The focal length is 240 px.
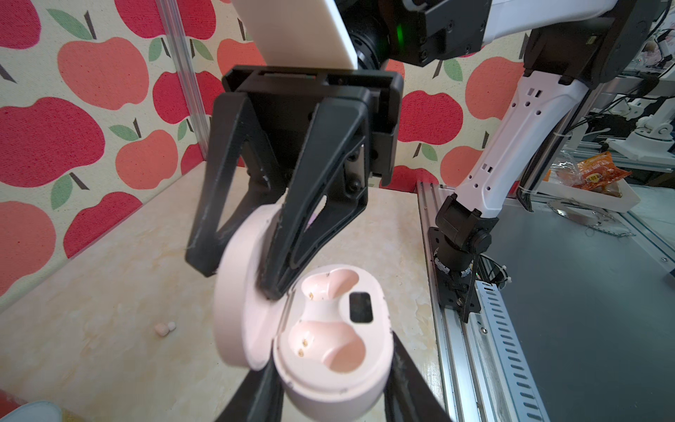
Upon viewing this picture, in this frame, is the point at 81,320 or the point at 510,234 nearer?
the point at 81,320

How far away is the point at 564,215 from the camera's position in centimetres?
64.3

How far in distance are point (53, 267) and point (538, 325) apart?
923 mm

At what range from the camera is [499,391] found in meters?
0.33

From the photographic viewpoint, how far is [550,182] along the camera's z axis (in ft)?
2.33

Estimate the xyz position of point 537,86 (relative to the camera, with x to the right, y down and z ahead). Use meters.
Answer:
(0.263, -0.145, 0.303)

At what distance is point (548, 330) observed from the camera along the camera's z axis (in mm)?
400

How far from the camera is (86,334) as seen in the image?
0.37 metres

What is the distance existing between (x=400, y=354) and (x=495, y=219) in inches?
15.49

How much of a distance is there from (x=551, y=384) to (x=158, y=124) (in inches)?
38.82

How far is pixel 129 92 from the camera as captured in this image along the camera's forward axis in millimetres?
585

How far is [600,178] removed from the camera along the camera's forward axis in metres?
0.67

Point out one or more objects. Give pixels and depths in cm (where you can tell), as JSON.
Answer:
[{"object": "raised lid", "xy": [237, 292]}, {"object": "pink case", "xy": [328, 329], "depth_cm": 7.9}, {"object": "pink bud", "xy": [164, 328], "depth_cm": 37.0}]

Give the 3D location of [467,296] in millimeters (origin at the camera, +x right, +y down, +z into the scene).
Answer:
(238, 150, 418)

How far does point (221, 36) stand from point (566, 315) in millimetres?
979

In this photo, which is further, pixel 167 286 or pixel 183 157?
pixel 183 157

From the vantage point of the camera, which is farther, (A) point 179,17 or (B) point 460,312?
(A) point 179,17

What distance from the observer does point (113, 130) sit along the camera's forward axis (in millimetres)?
561
